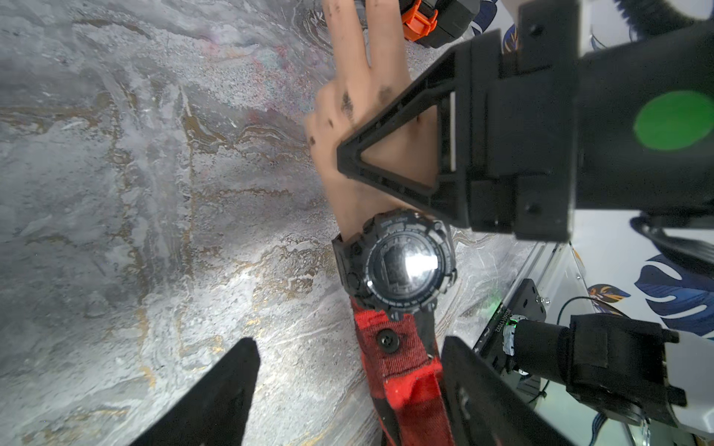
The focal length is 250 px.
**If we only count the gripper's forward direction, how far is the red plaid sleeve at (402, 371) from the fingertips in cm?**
around 2.7 centimetres

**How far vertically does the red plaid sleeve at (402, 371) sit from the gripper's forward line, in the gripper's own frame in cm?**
down by 5.3 centimetres

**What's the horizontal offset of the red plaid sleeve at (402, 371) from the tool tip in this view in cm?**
right by 2.9 centimetres

